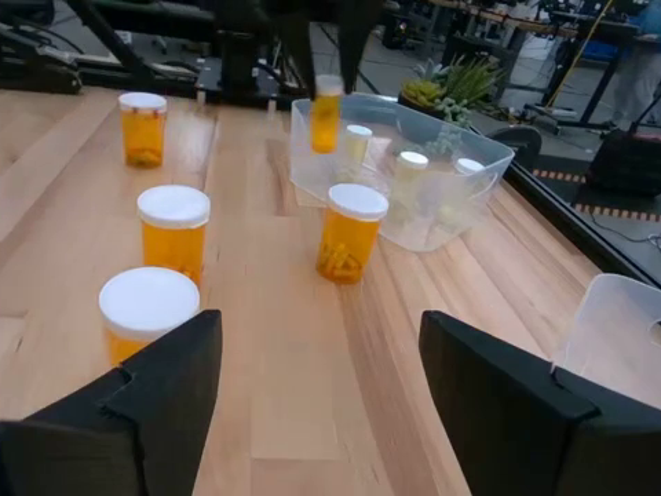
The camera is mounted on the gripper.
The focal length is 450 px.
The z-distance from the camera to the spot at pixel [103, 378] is 67mm.
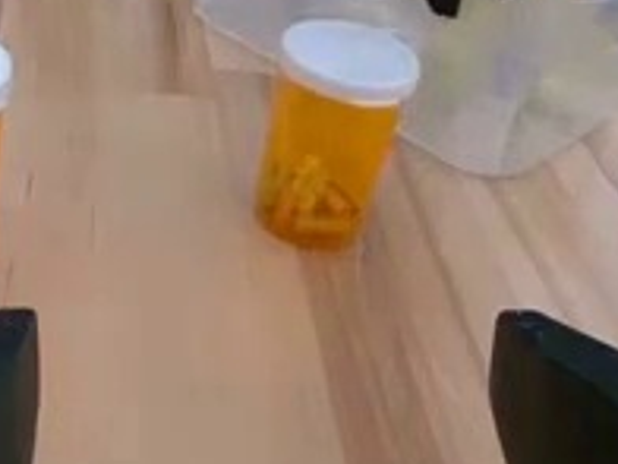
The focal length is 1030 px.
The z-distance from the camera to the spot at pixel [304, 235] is 359mm.
